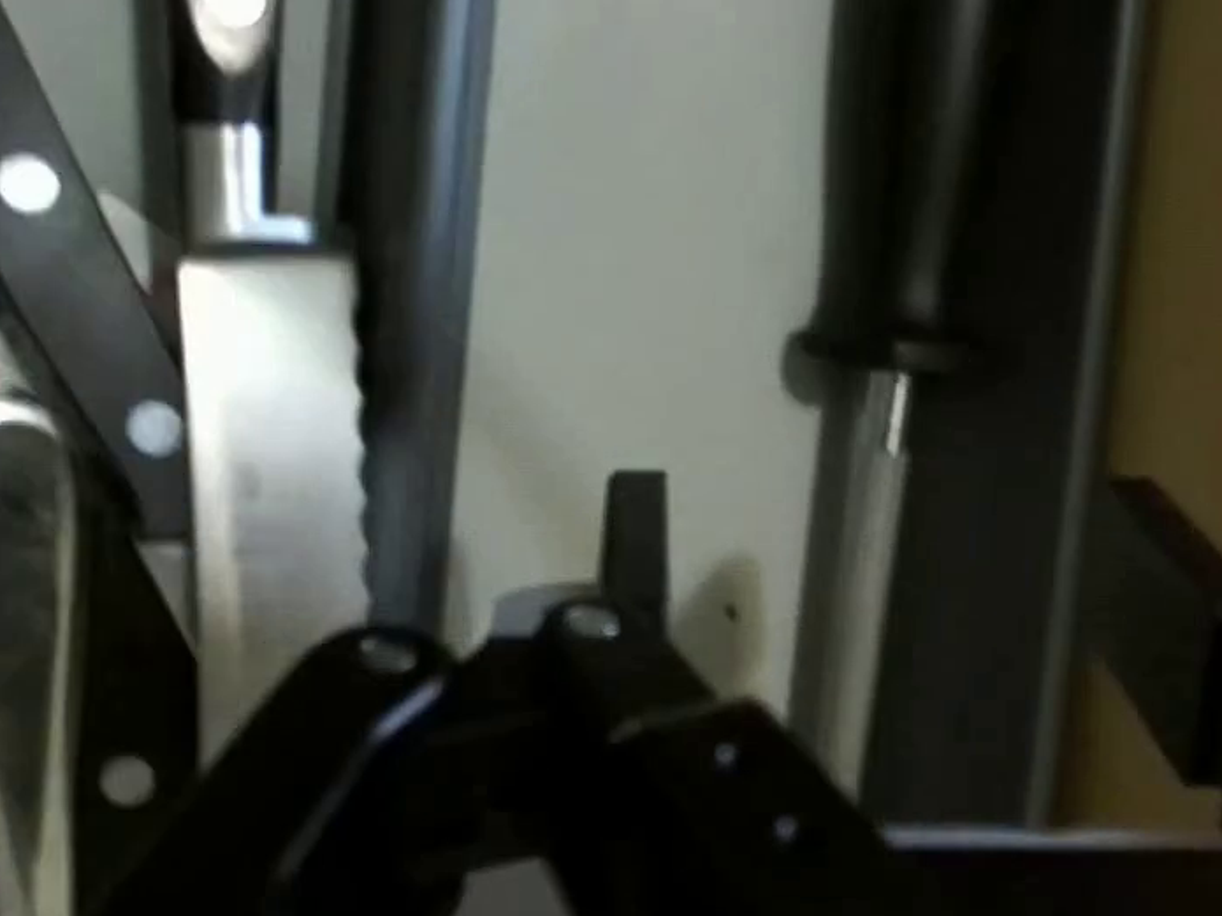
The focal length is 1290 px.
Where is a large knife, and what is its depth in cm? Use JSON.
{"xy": [268, 278], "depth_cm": 19.1}
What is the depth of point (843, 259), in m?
0.245
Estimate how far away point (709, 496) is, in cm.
24.6
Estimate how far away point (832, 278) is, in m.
0.247
